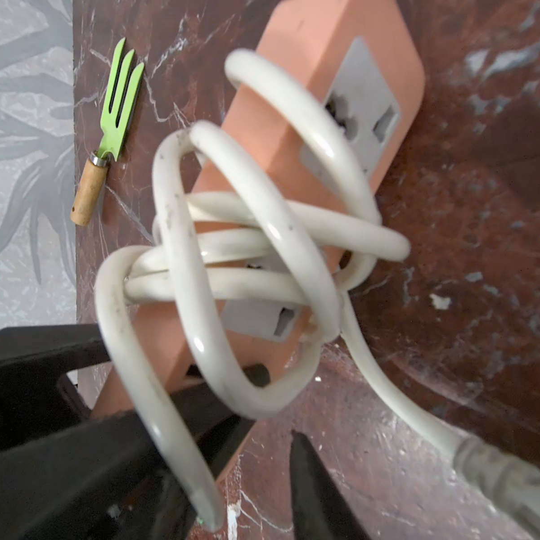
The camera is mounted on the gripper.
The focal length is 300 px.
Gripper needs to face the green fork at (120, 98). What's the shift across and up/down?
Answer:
11.7 cm to the left and 9.7 cm up
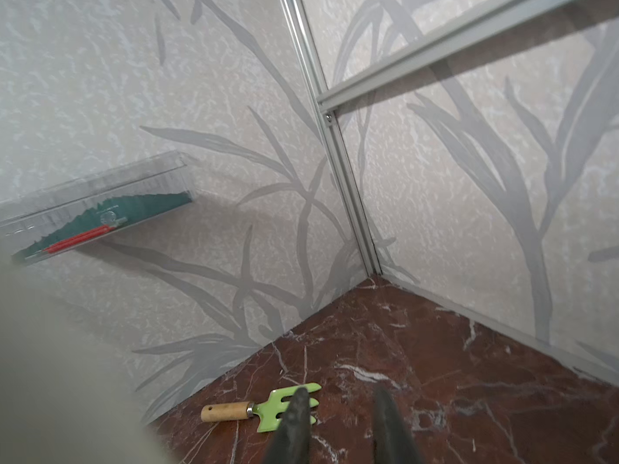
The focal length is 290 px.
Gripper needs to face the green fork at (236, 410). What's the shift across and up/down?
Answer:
16.0 cm to the left and 34.5 cm down
